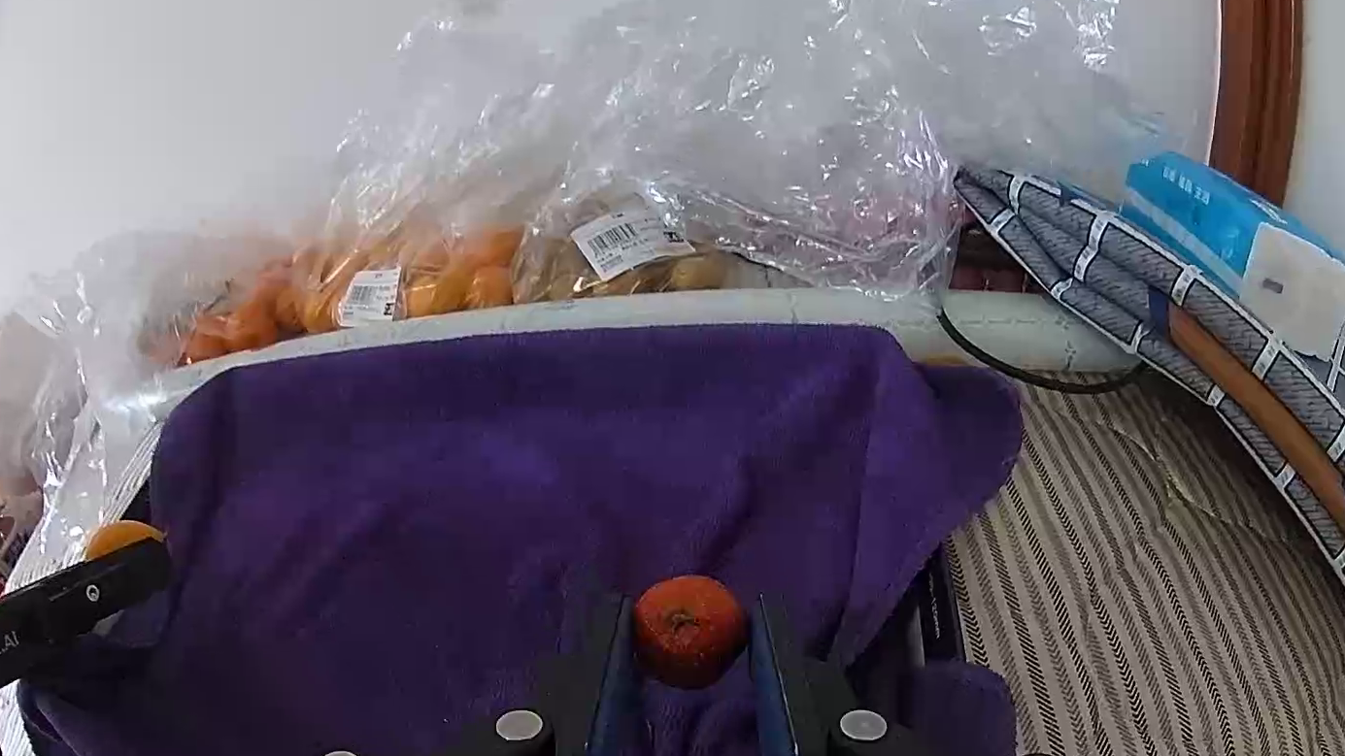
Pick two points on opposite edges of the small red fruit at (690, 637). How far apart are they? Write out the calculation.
Real span ≈ 2.3 cm
Edges: (690, 575), (690, 689)
Apparent span = 689 - 575 = 114 px
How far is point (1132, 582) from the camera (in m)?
0.156
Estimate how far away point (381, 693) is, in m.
0.153
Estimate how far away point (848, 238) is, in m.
0.225
